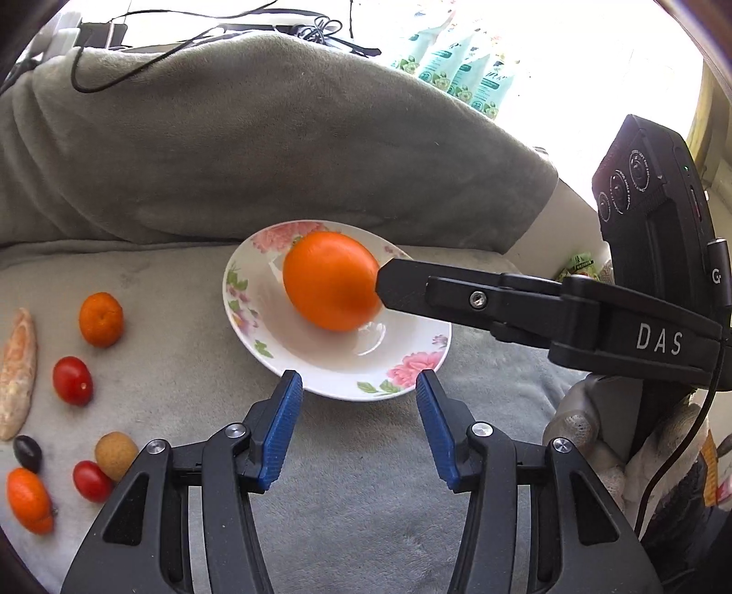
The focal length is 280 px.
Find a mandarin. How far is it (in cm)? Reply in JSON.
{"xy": [329, 273], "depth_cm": 14.4}
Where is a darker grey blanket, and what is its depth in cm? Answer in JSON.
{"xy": [234, 137], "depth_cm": 16.7}
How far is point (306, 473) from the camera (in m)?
0.14
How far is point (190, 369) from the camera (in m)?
0.15
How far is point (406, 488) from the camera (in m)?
0.14
